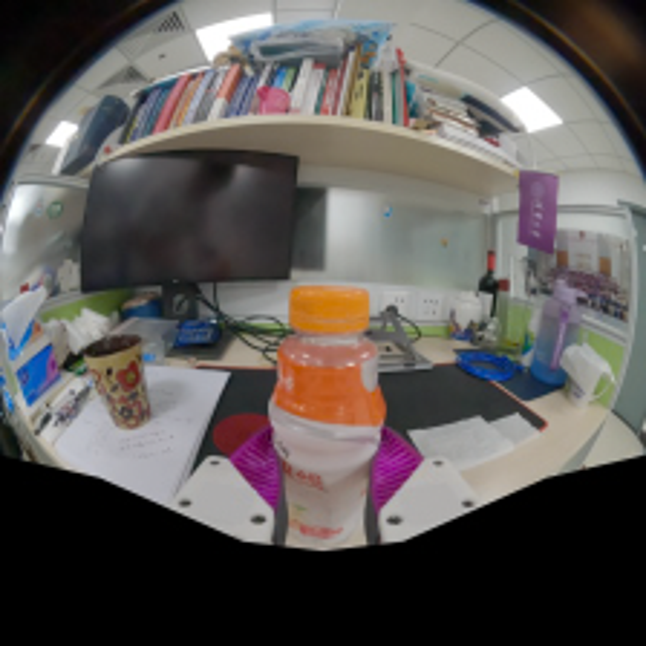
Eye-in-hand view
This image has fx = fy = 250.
**Question:** When you look at this picture and think about how far things are from the camera, which would you say is nearer, the spot at (379,506) or the dark mat at (434,390)?
A) the dark mat at (434,390)
B) the spot at (379,506)
**Answer:** B) the spot at (379,506)

**Question:** The spot at (471,214) closer than 130 cm to the lens?
A) No
B) Yes
**Answer:** B) Yes

**Question:** What's the length of the vector from the spot at (246,425) to the dark mat at (434,390)?
A) 17.1 cm
B) 56.3 cm
C) 31.0 cm
**Answer:** C) 31.0 cm

**Question:** Check whether the spot at (148,477) lies at a greater depth than the spot at (246,425).
A) No
B) Yes
**Answer:** A) No

**Question:** Which sits in front relative to the camera, the spot at (165,399) or the spot at (341,514)?
A) the spot at (165,399)
B) the spot at (341,514)
**Answer:** B) the spot at (341,514)

